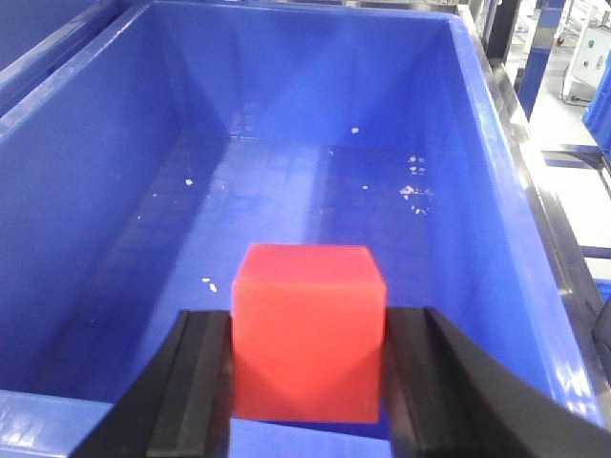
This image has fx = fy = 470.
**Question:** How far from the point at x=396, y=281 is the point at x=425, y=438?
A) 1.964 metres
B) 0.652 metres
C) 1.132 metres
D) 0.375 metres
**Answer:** D

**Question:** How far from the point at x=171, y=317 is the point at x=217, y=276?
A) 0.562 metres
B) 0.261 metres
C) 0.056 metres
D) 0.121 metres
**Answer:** C

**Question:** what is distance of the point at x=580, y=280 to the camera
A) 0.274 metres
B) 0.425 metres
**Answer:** B

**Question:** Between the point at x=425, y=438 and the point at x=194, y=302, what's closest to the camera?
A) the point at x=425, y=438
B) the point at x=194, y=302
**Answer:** A

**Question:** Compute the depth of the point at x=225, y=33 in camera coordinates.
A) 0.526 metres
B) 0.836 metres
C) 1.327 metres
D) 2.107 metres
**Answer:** A

